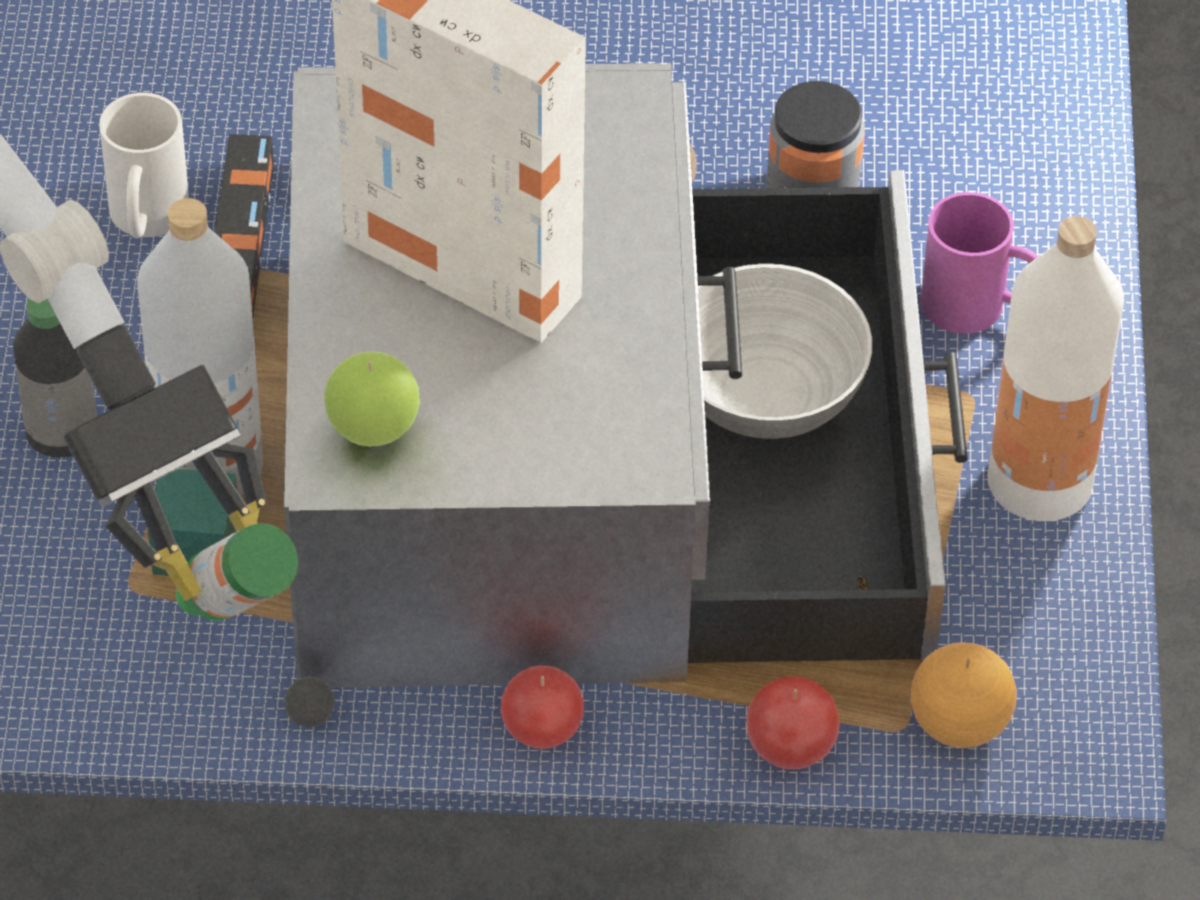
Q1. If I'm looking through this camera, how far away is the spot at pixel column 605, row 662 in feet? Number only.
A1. 11.2

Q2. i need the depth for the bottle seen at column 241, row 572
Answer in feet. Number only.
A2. 10.1

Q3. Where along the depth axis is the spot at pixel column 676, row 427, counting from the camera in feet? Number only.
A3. 10.8

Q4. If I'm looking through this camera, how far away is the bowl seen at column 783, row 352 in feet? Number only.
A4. 11.9

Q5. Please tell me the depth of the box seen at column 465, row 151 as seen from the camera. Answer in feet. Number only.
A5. 10.6

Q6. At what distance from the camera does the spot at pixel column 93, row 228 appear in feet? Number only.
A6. 10.3

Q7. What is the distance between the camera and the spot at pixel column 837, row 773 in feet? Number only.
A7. 11.1

